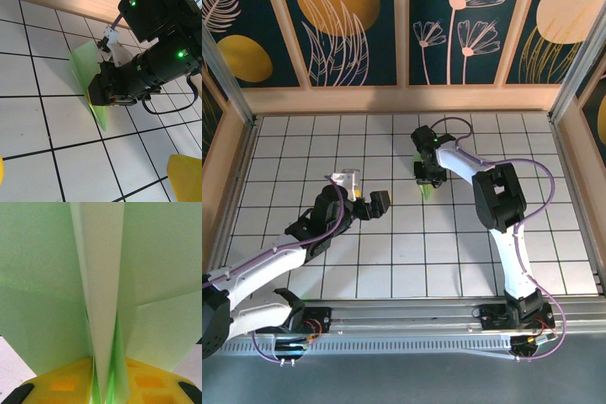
how far ahead along the gripper direction is the plane @ 89,75
Approx. 11.0in

I'm aiming for the plane @ 89,75: left or right from here?
Right

